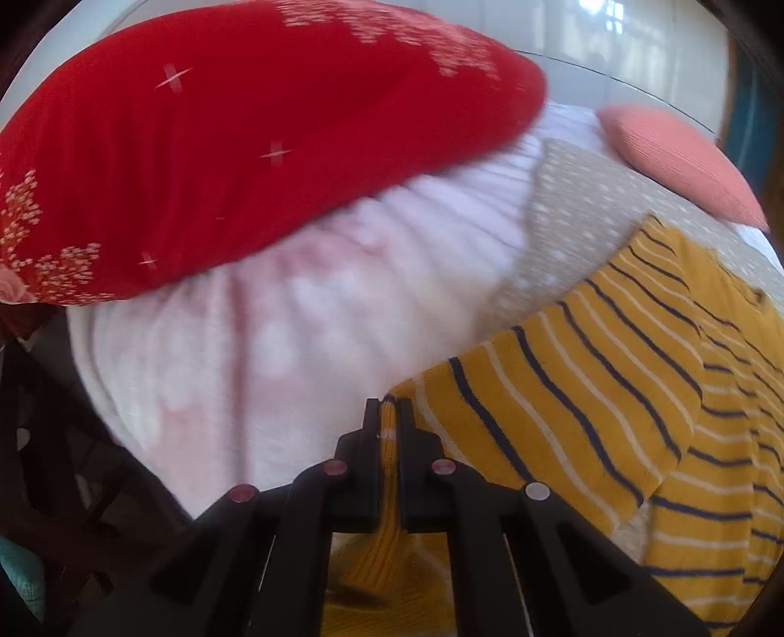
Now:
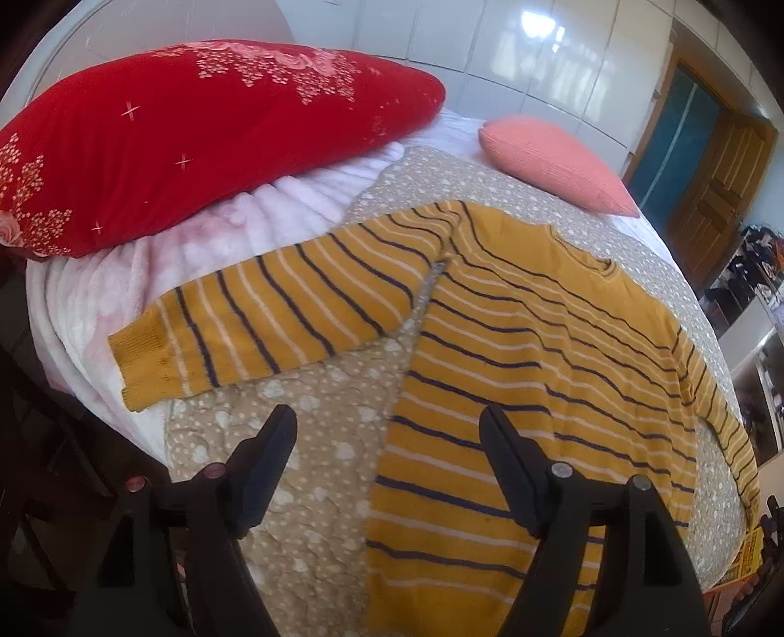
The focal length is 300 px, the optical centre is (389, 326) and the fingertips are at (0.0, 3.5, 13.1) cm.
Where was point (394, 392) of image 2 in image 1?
[644, 532]
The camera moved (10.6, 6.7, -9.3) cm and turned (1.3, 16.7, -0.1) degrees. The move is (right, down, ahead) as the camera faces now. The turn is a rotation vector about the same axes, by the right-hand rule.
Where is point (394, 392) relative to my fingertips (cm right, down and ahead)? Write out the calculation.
Same point in image 1: (644, 532)
Lens distortion: too large to triangulate
Estimated depth ≈ 21.7 cm
Right of the camera = (x - centre x) * depth / focal length = (394 - 389) * 21.7 / 300 = 0.4 cm
Down from the camera = (y - centre y) * depth / focal length = (392 - 326) * 21.7 / 300 = 4.8 cm
From the fingertips = (right, down, depth) - fingertips = (0.4, 4.8, 21.7) - (0.0, 3.5, 13.1) = (0.4, 1.3, 8.6) cm
Would closing now pinch that exact spot? no
